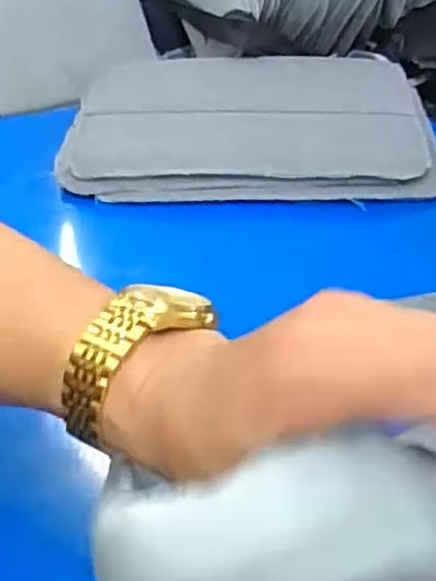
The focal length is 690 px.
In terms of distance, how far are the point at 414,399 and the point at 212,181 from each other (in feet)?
1.69

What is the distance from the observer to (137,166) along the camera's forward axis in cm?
67.1

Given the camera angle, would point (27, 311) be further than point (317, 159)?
No

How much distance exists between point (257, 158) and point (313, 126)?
79 mm

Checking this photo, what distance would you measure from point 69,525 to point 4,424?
0.08 metres

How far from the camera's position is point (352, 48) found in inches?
34.46

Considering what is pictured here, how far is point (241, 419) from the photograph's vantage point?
19.8 centimetres

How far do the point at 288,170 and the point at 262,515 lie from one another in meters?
0.51

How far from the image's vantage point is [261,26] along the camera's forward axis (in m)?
0.82

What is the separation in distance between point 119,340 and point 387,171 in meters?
0.45

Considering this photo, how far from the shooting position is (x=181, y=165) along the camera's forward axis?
665 mm

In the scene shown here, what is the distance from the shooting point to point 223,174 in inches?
26.12

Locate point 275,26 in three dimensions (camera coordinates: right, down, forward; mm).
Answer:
(71, -326, 833)

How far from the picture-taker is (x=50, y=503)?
46.5 centimetres

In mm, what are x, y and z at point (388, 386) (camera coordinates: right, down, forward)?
(43, 24, 172)

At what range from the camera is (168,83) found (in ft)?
2.60

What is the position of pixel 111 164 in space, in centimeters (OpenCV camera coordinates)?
(-10.1, -12.2, 67.6)

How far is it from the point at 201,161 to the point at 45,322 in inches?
16.32

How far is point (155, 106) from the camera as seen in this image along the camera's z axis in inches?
29.22
